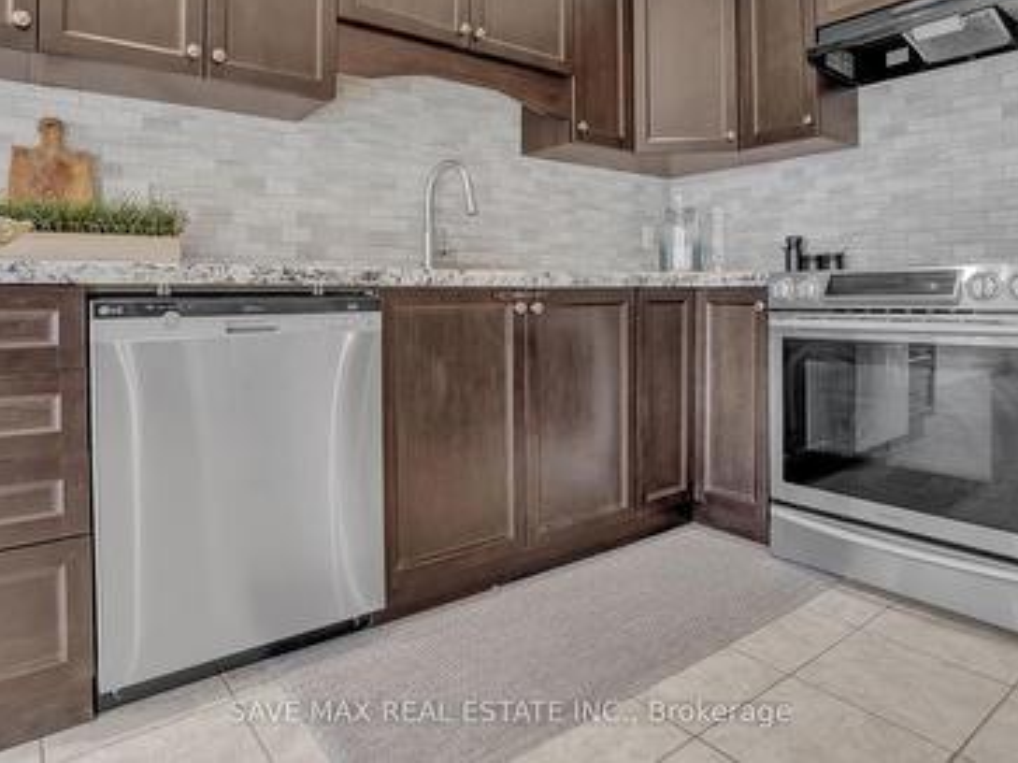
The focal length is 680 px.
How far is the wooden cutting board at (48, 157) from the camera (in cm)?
187.0
